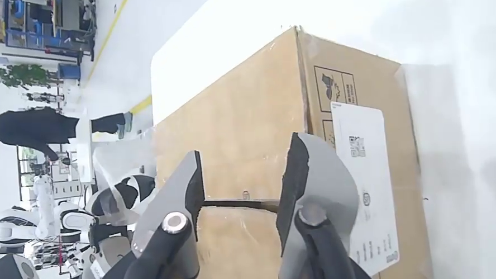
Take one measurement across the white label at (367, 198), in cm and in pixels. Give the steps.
Physical size ~ 12.5 cm
Edge pixels: (356, 105), (376, 272)
Size in pixels = sqrt((376 - 356)**2 + (272 - 105)**2) = 168 px
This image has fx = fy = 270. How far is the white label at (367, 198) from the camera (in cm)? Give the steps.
Depth = focal length * physical size / size in pixels = 270 * 12.5 / 168 = 20.1 cm
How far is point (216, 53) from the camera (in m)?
0.563
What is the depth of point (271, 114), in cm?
19.9
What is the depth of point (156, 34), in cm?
251.5
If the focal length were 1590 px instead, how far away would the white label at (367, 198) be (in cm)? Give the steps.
Depth = focal length * physical size / size in pixels = 1590 * 12.5 / 168 = 118.3 cm
